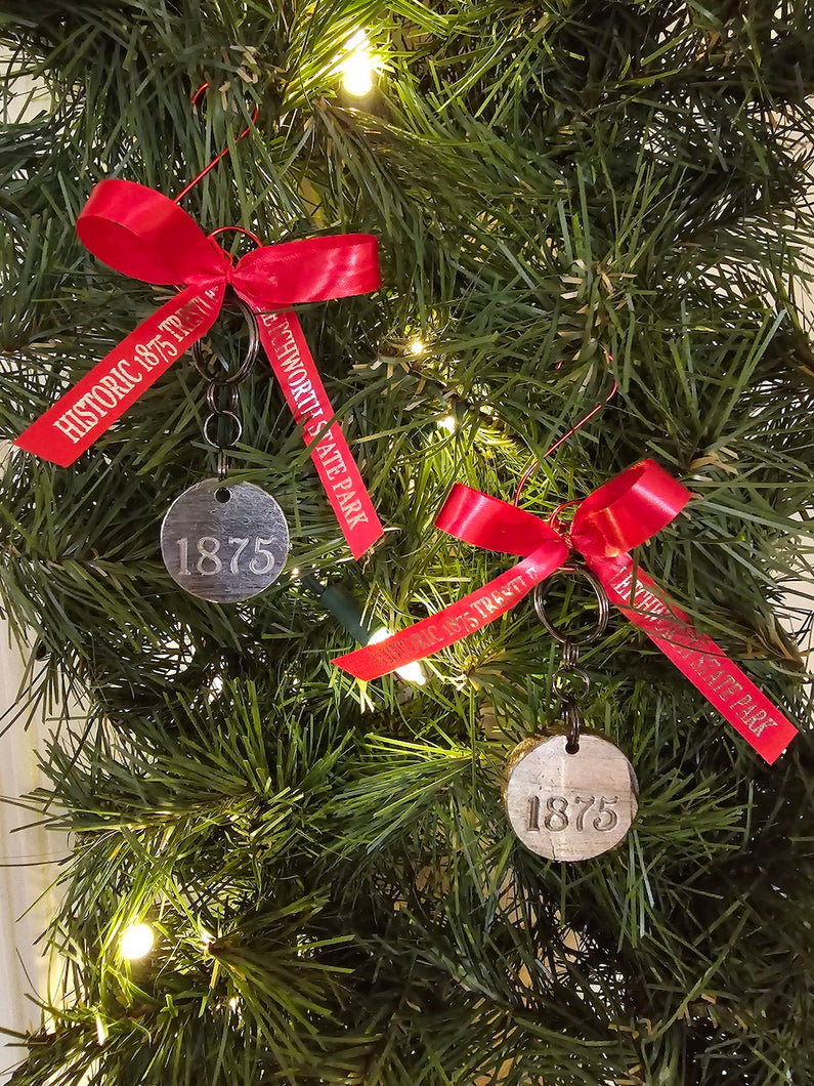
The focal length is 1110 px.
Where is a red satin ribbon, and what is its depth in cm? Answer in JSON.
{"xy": [613, 568], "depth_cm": 32.5}
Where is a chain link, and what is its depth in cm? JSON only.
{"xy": [571, 648], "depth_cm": 32.9}
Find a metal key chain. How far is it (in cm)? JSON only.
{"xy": [223, 510], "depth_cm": 32.6}
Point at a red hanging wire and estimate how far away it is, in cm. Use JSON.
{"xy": [564, 437], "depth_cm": 30.8}
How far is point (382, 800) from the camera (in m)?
0.367
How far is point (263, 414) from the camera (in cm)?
33.7
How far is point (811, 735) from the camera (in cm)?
35.6
